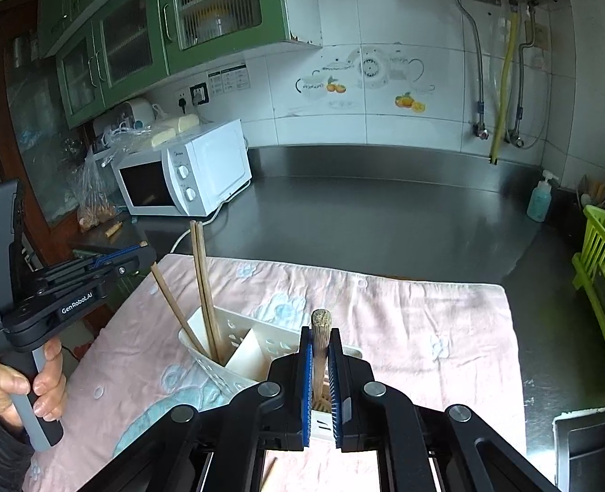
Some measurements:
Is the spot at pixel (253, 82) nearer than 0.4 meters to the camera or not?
no
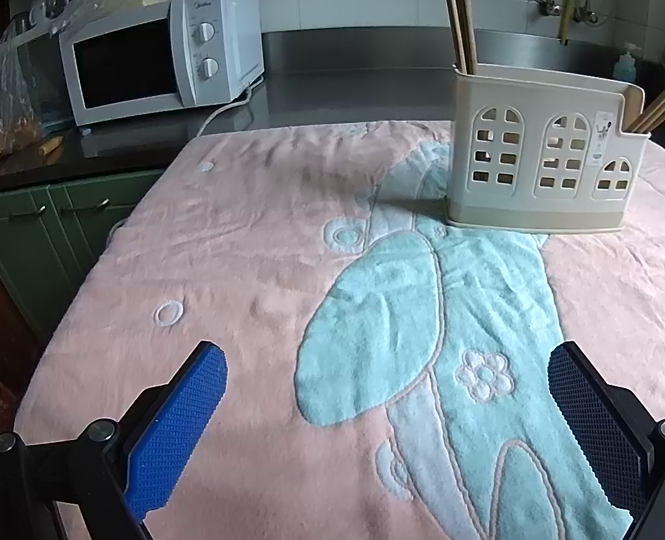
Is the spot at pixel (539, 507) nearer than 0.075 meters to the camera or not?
no
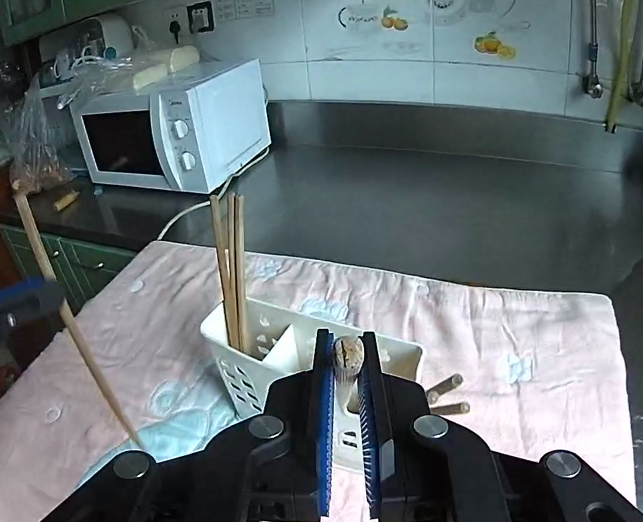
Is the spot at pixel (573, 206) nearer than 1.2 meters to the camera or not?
yes
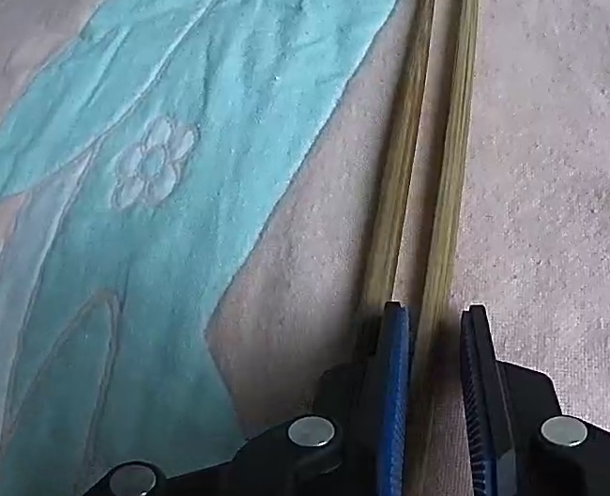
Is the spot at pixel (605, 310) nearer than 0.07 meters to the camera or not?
no
